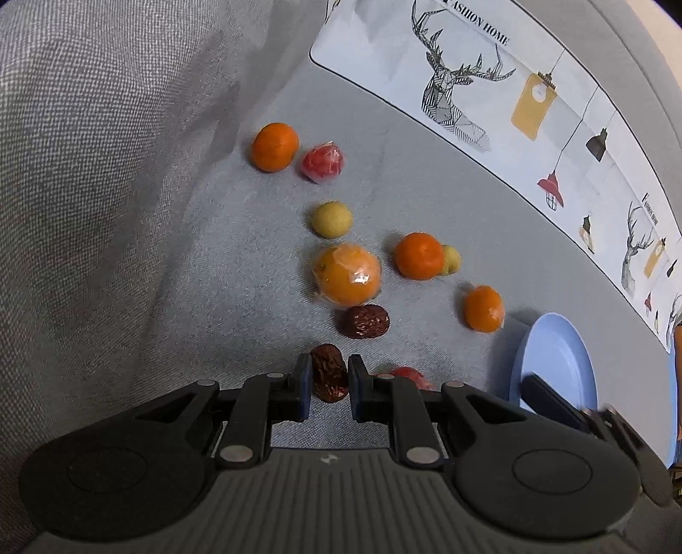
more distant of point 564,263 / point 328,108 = Point 564,263.
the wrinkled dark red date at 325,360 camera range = 15 cm.
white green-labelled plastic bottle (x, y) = No white green-labelled plastic bottle in this image.
